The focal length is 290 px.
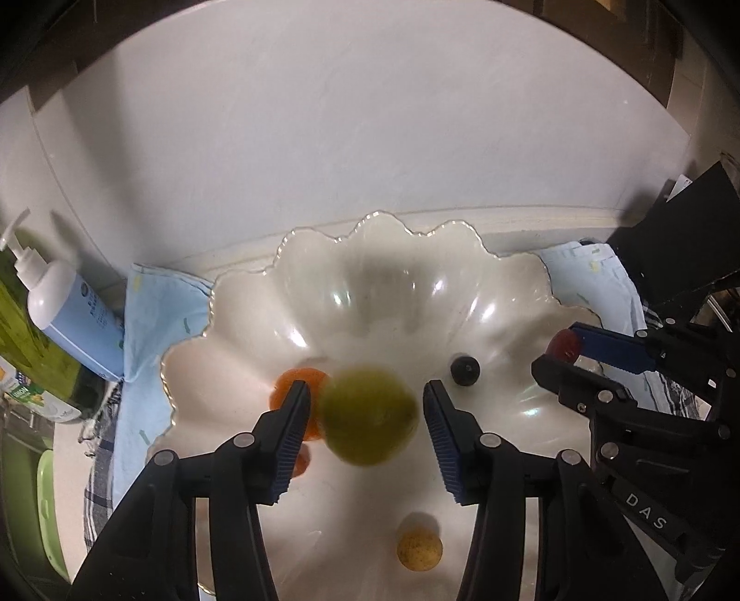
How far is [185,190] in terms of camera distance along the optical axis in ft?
0.508

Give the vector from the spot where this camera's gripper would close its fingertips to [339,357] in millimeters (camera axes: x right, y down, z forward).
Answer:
(-20, -3, 76)

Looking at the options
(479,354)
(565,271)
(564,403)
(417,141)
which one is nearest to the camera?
(564,403)

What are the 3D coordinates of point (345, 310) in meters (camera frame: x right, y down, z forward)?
(-0.016, -0.003, 0.216)

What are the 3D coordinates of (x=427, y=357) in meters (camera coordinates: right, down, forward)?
(0.045, 0.032, 0.206)

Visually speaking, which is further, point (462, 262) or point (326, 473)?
point (462, 262)

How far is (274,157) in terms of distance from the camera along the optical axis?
16.0 centimetres

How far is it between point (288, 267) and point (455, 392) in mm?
148

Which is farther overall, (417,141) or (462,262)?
(462,262)

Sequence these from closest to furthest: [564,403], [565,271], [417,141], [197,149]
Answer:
[564,403]
[197,149]
[417,141]
[565,271]

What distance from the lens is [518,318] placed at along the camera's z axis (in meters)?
0.189

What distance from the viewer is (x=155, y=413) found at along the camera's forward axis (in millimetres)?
180

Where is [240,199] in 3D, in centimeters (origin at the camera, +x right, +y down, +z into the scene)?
(-9.1, -8.2, 17.8)

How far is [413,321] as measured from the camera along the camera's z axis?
21.7 cm

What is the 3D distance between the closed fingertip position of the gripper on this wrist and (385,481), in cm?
7.8

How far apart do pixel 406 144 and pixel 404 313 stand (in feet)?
0.416

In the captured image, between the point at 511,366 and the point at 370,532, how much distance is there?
0.151 metres

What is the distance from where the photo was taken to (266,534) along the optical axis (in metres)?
0.123

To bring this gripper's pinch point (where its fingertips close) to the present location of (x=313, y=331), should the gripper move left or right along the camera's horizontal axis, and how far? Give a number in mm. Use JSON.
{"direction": "left", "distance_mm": 40}

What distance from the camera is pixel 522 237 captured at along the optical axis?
25.5cm

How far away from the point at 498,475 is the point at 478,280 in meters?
0.165

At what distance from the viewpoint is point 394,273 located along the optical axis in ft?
0.704

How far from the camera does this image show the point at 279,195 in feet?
0.606

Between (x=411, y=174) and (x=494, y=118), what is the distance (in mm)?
82

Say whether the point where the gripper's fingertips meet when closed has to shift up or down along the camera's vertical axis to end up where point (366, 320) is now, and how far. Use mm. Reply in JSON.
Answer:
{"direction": "up", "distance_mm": 30}

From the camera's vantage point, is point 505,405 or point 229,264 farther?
point 229,264

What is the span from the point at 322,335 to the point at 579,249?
28.8 cm
